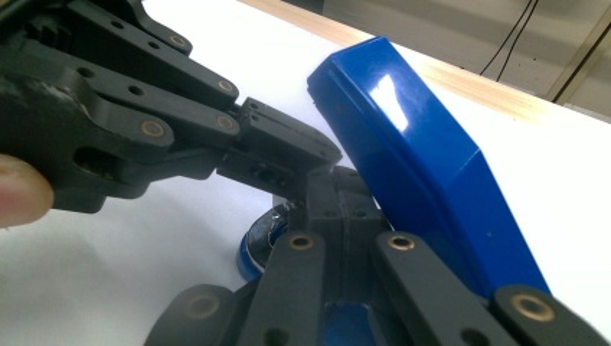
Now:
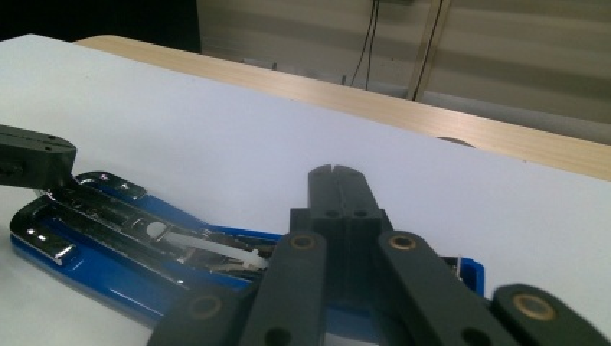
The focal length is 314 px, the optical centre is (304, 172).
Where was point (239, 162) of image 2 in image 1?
hidden
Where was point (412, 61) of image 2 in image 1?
[562, 65]
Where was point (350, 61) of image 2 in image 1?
[482, 54]
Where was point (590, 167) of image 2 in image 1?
out of view
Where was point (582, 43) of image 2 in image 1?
out of view
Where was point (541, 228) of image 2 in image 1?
out of view
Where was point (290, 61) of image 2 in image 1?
[410, 43]
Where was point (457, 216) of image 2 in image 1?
out of view
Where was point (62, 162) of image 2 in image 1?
moved
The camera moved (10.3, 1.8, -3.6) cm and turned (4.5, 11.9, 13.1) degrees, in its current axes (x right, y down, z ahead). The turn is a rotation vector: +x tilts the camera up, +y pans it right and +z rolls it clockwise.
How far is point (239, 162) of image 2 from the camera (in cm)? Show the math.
In image 1: hidden, so can't triangulate
Estimated depth: about 22.4 cm
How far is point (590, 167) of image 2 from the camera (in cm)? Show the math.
In image 1: out of view, so can't triangulate
Estimated depth: about 26.9 cm
